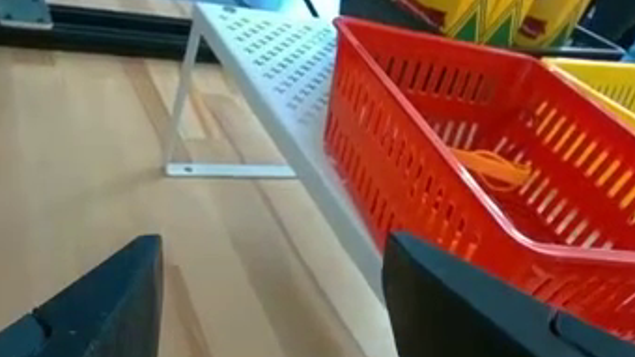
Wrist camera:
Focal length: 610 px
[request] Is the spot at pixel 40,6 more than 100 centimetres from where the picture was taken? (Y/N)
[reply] N
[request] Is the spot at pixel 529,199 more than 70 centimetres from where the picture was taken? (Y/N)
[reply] N
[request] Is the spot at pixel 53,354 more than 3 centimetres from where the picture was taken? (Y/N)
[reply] Y
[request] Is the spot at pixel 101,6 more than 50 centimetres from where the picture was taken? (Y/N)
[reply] Y
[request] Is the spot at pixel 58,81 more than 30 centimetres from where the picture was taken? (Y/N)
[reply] Y
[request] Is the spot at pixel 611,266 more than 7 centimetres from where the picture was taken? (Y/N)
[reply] Y
